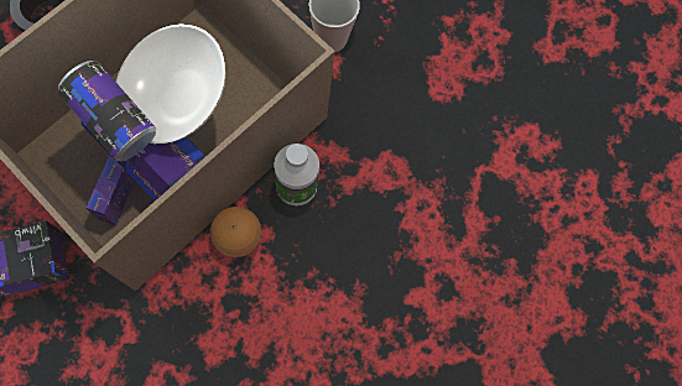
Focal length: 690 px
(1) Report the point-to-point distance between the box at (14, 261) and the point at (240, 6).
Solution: About 0.489 m, straight-line.
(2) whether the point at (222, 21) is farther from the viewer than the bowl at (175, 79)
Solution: yes
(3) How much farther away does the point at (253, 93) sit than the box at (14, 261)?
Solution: Looks like 0.161 m.
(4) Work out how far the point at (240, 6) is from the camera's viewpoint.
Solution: The point at (240, 6) sits about 1.012 m away.
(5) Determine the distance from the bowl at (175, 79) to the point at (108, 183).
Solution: It's about 0.178 m.
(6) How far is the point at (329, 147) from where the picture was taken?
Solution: Close to 1.087 m.
